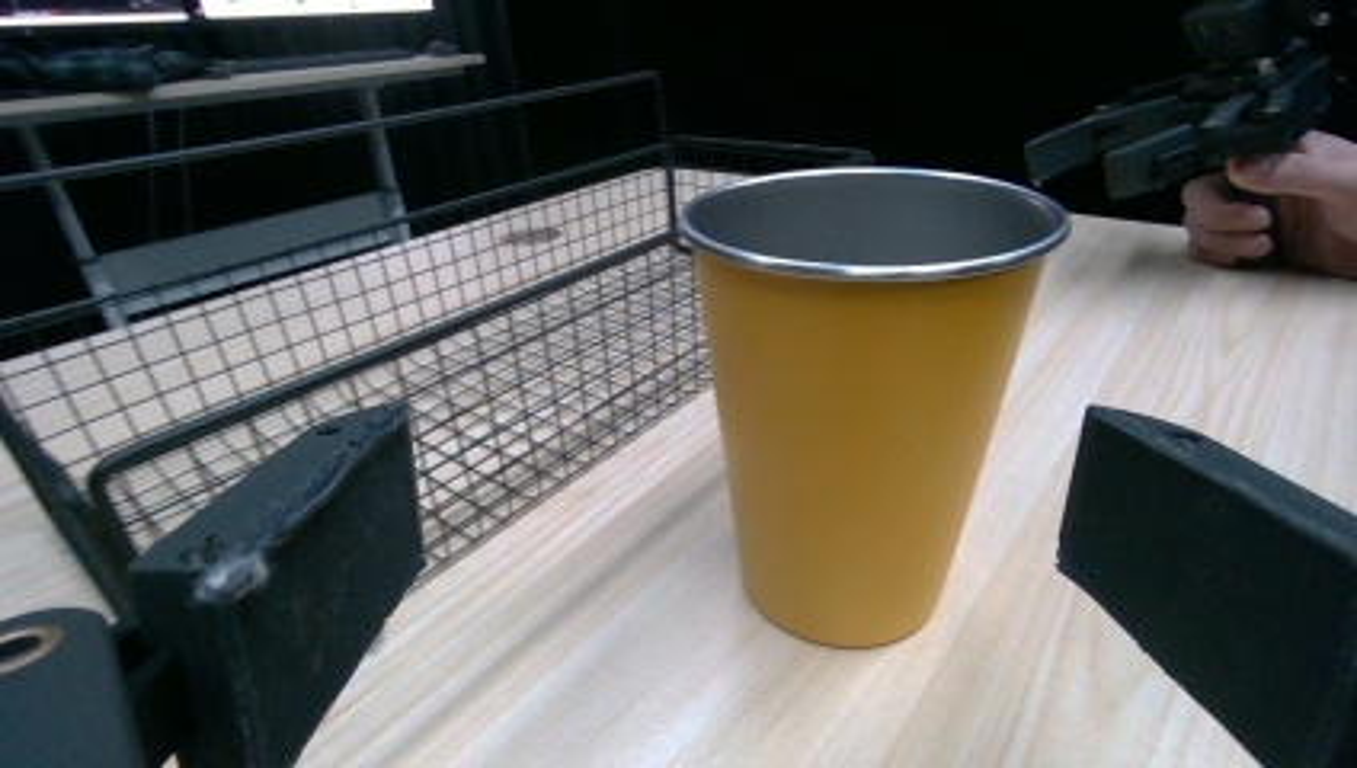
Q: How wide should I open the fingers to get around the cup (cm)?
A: About 6.8 centimeters.
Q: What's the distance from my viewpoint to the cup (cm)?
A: About 14.0 centimeters.
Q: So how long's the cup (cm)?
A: About 12.2 centimeters.
